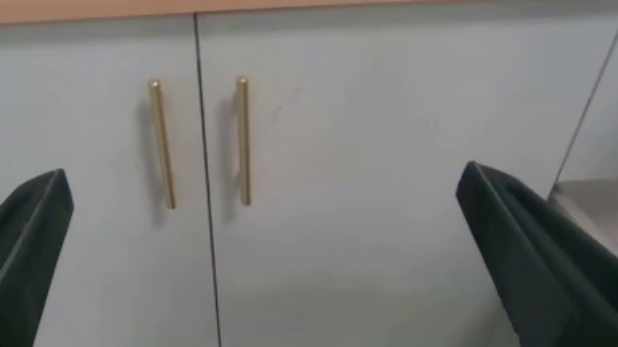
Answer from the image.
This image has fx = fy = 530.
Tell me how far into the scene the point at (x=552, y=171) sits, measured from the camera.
64.7 cm
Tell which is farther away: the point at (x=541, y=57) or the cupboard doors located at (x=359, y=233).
The cupboard doors located at (x=359, y=233)
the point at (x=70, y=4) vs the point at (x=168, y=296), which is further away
The point at (x=168, y=296)
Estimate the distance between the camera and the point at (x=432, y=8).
49.3 cm
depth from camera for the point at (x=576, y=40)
55.0 cm
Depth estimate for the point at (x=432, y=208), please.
64.3 cm
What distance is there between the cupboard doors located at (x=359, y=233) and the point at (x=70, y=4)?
40.3 cm
